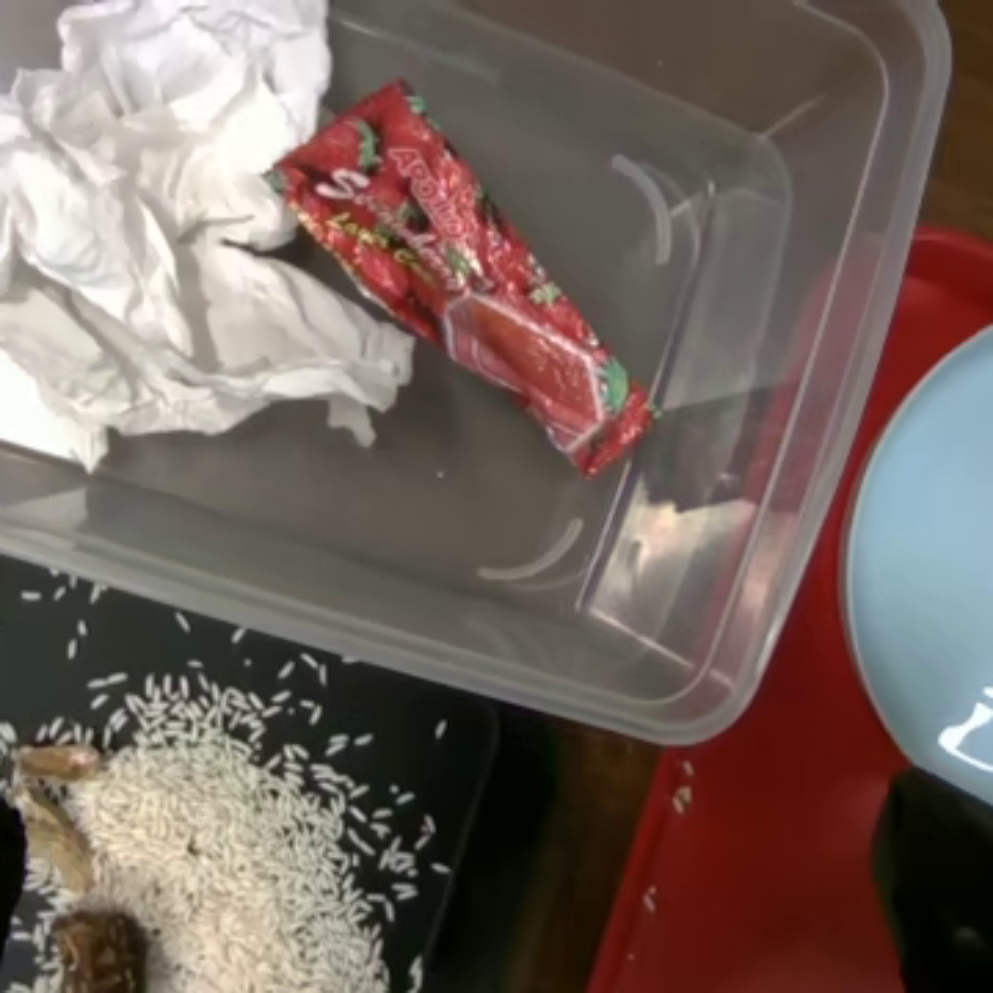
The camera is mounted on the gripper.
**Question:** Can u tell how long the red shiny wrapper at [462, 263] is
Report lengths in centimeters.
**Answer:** 13.5 centimetres

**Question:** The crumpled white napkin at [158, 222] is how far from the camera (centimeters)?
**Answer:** 24.1 centimetres

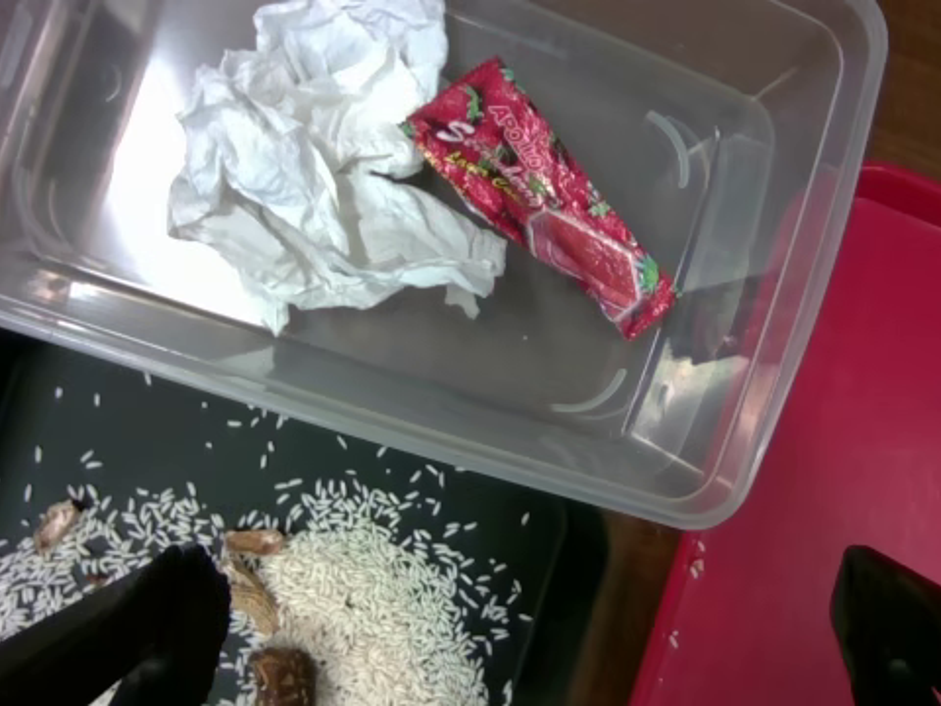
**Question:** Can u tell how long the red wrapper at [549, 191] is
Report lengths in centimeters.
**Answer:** 13.5 centimetres

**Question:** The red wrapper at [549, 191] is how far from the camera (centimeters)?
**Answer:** 27.6 centimetres

